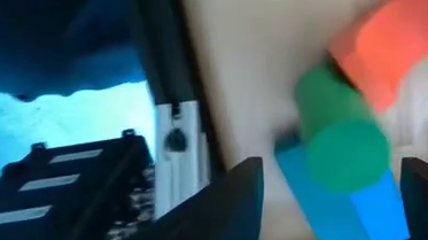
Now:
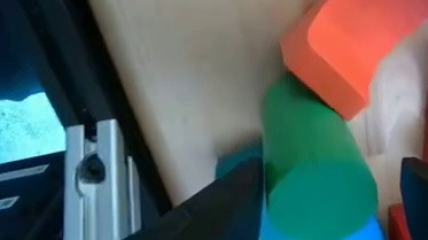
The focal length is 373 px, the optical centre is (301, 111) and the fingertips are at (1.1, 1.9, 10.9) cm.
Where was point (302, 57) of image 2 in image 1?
[348, 55]
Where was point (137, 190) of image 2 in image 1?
[207, 160]
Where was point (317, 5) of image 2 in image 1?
[365, 18]
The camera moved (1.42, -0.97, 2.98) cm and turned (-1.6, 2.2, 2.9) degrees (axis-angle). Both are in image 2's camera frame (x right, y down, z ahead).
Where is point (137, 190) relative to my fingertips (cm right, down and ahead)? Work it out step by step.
Match in image 1: (207, 160)
Lens distortion: small
Corrected for the turn = (207, 160) rotated by (1.6, -2.2, -2.9) degrees = (194, 155)
Disparity in x = 194 - 137 = 57 px
Pixels from centre = 194 - 301 = -107 px
Depth = (focal length * move right - pixels from centre * move ahead) / disparity = (373 * 1.42 - (-107) * 2.98) / 57 = (529.66 - (-318.86)) / 57 = 848.52 / 57 = 14.9 cm
Right of the camera = (x - centre x) * depth / focal length = (137 - 301) * 14.9 / 373 = -6.6 cm
Down from the camera = (y - centre y) * depth / focal length = (190 - 111) * 14.9 / 373 = 3.2 cm
Offset = (right, down, depth) - fingertips = (-6.6, 3.2, 14.9) - (1.1, 1.9, 10.9) = (-7.7, 1.3, 4.0) cm
Would the fingertips close on that exact spot? no
